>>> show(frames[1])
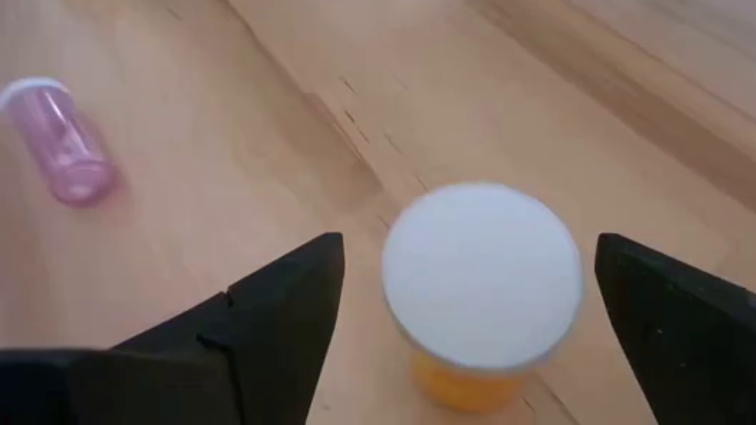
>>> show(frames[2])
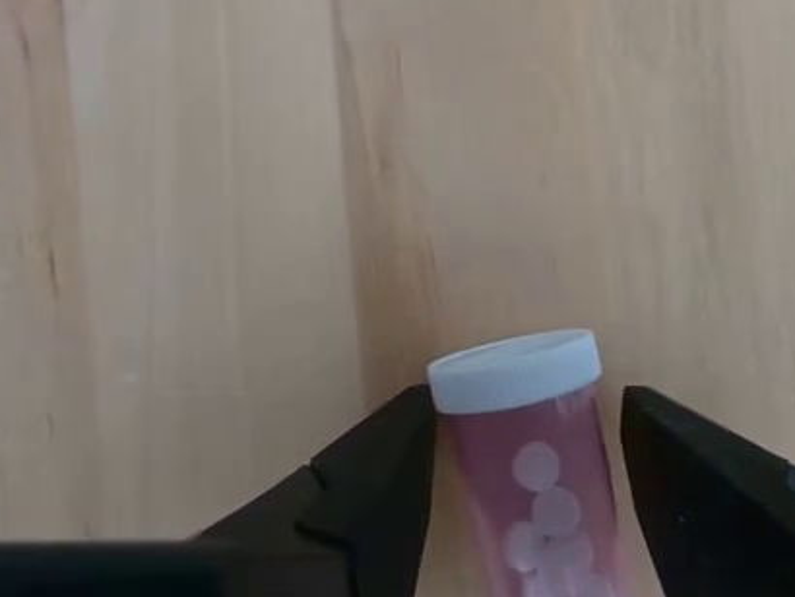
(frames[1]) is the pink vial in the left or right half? left
